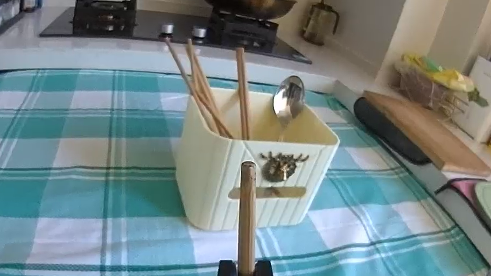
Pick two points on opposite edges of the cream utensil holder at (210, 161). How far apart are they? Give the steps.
True size ≈ 17.3 cm
Opposite edges: (252, 92), (263, 226)
Apparent size = sqrt((263 - 252)^2 + (226 - 92)^2) = 134 px
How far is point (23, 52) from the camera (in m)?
0.57
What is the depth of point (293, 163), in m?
0.35
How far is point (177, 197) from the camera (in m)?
0.41
